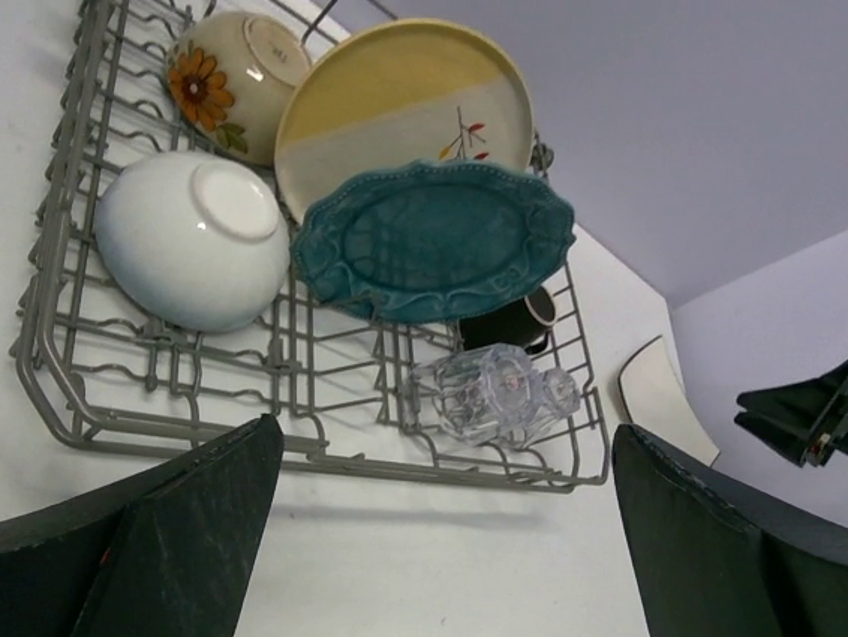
Q: If I push the white bowl at x=189, y=225 from its right side, will it move away from the centre or toward the centre of the photo?
A. away from the centre
B. toward the centre
A: A.
Q: Would turning the camera right swing it toward or away from the white bowl at x=189, y=225?
A. away from
B. toward
A: A.
Q: Does dragging the orange flower at x=195, y=81 leftward take it away from the middle of the image?
A. no
B. yes
A: B.
